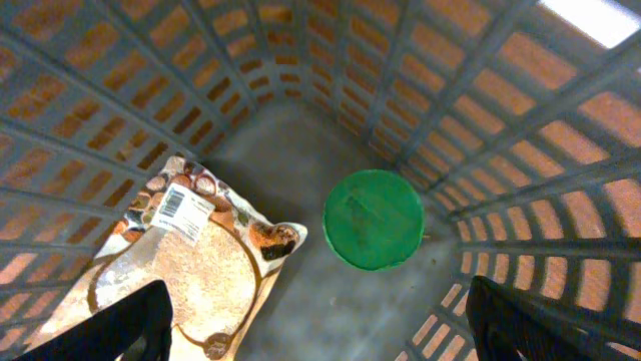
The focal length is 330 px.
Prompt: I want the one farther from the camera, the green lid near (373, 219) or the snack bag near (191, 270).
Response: snack bag

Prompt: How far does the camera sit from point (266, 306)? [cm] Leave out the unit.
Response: 28.0

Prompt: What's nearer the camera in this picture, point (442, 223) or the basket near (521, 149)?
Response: basket near (521, 149)

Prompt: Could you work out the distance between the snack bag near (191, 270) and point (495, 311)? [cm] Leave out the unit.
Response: 25.0

